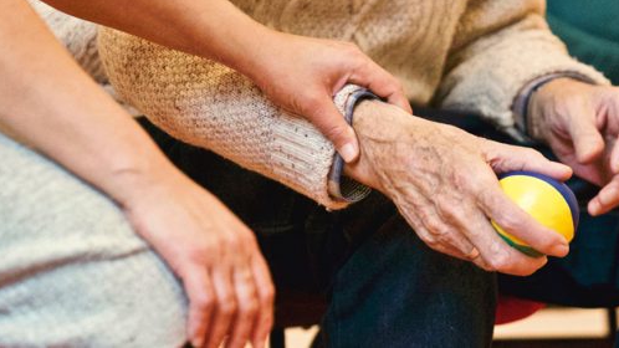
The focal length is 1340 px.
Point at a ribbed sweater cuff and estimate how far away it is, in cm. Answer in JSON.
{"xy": [317, 157], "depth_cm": 96.0}
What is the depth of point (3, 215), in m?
0.764
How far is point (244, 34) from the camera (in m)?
0.954
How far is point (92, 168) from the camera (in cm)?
78.6
